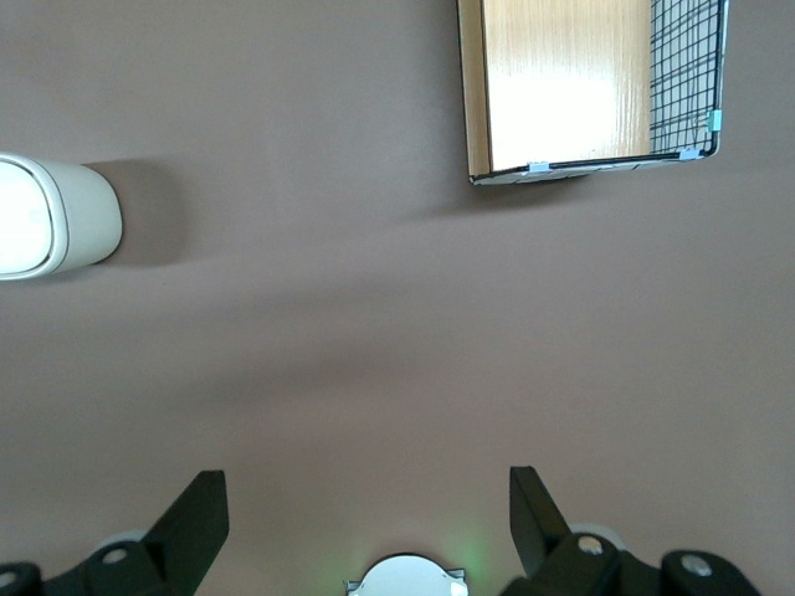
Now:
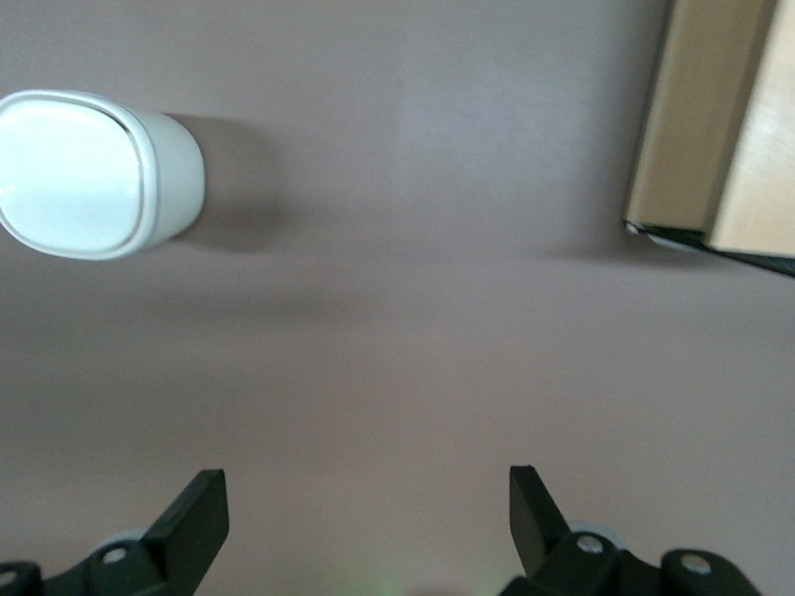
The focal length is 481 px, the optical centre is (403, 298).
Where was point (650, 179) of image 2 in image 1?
[475, 137]
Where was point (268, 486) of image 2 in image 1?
[227, 467]
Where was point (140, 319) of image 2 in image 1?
[93, 337]
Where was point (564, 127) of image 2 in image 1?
[400, 111]
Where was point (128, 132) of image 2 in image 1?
[32, 175]
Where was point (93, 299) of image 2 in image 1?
[52, 328]
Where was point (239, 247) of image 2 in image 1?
[160, 261]
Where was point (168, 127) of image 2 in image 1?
[76, 171]
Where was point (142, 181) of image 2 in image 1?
[50, 211]
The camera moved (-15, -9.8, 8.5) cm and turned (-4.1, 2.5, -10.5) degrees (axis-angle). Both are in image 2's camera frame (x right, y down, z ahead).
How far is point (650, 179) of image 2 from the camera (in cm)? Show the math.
Match in image 1: (475, 137)
Lens distortion: small
Without the rotation = (475, 137) rotated by (4.1, -2.5, 10.5) degrees = (487, 114)
Parallax in x = 487 - 650 = -163 px
Pixels from centre = 487 - 403 = 84 px
Depth = (focal length · move right - pixels from centre · move ahead) / parallax = (481 · (-15) - 84 · 8.5) / (-163) = (-7215 - 714) / (-163) = -7929 / (-163) = 48.6 cm
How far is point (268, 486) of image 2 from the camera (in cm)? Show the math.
Match in image 1: (227, 467)
Lens distortion: small
Without the rotation = (227, 467) rotated by (4.1, -2.5, 10.5) degrees = (182, 396)
Parallax in y = 396 - 486 = -90 px
Pixels from centre = 396 - 298 = 98 px
Depth = (focal length · move down - pixels from centre · move ahead) / parallax = (481 · (-9.8) - 98 · 8.5) / (-90) = (-4713.8 - 833) / (-90) = -5546.8 / (-90) = 61.6 cm
